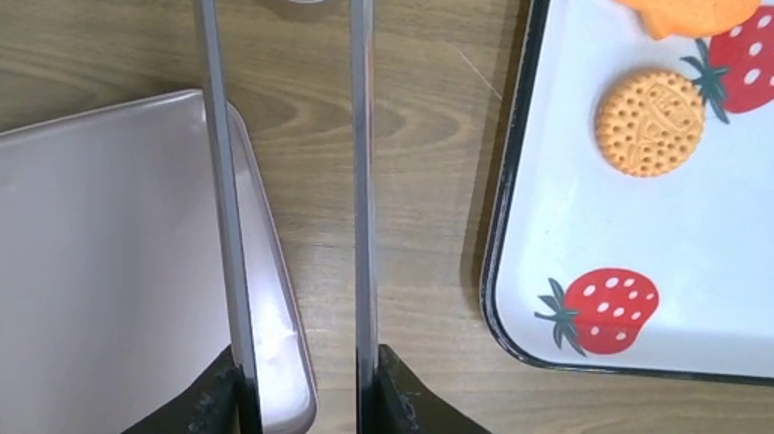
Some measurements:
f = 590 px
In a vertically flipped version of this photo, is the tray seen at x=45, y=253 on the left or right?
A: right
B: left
B
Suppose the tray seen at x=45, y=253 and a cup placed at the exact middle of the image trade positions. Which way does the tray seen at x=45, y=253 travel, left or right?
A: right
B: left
A
